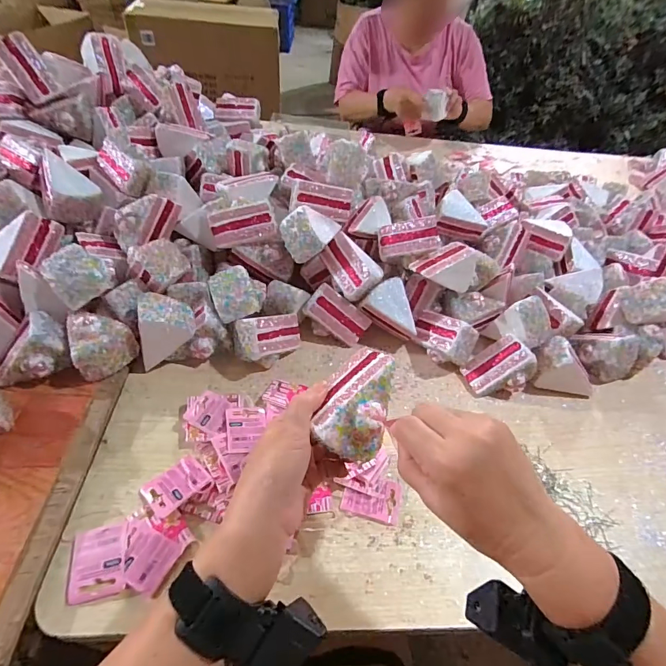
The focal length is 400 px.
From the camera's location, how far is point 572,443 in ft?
1.67

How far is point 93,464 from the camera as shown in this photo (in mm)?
428

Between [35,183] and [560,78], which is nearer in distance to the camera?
[35,183]

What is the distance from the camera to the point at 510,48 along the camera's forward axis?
89.88 inches

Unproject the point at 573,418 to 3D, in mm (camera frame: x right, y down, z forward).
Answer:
(323, 116, 536)

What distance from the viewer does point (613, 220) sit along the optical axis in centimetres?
83.1

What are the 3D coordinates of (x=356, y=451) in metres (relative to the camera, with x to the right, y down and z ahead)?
(0.019, 0.095, 0.322)

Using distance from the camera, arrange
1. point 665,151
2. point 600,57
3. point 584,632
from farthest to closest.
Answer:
point 600,57, point 665,151, point 584,632

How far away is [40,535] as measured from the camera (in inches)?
14.52

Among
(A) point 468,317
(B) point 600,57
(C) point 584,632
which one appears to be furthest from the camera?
(B) point 600,57

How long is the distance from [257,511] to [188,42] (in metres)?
1.93

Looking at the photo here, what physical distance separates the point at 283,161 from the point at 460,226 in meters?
0.31

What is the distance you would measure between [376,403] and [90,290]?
369 millimetres

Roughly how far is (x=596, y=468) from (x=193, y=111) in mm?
839

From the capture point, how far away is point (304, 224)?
54.4cm

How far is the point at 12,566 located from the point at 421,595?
364 millimetres

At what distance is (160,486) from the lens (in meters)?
0.42

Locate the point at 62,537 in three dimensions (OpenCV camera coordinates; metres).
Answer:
(-0.251, 0.190, 0.376)

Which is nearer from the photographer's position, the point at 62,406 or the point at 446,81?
the point at 62,406

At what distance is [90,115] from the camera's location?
2.211 feet

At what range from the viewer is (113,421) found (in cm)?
46.4

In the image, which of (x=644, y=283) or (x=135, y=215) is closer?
(x=135, y=215)
